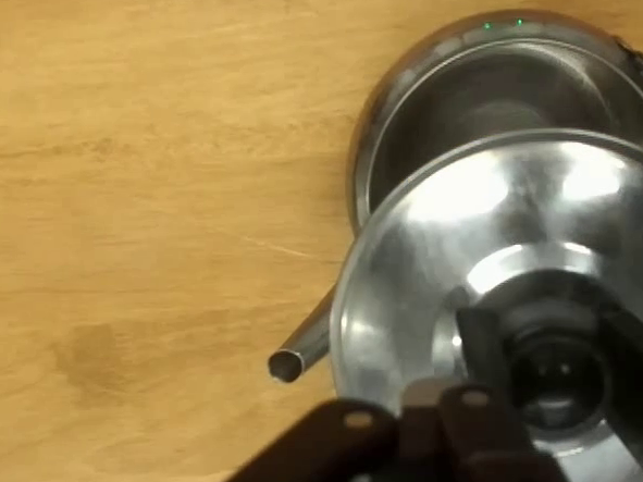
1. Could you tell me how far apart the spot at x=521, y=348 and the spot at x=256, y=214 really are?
7.5 in
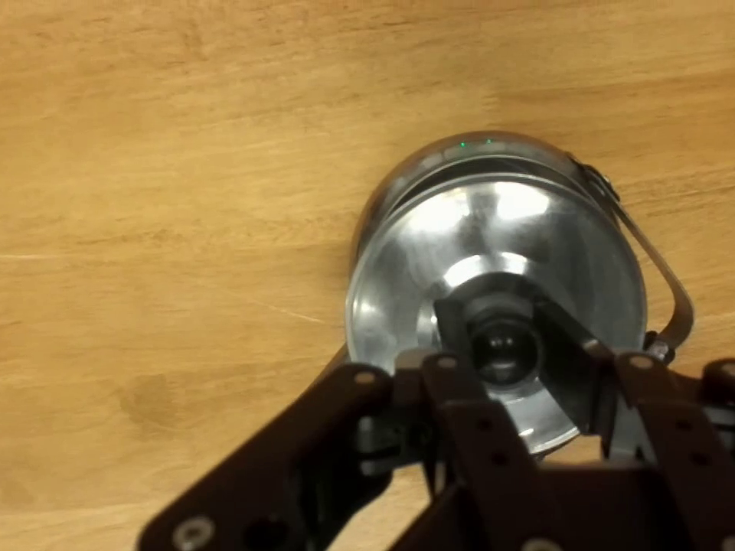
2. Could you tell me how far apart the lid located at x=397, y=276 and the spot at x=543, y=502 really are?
4.2 in
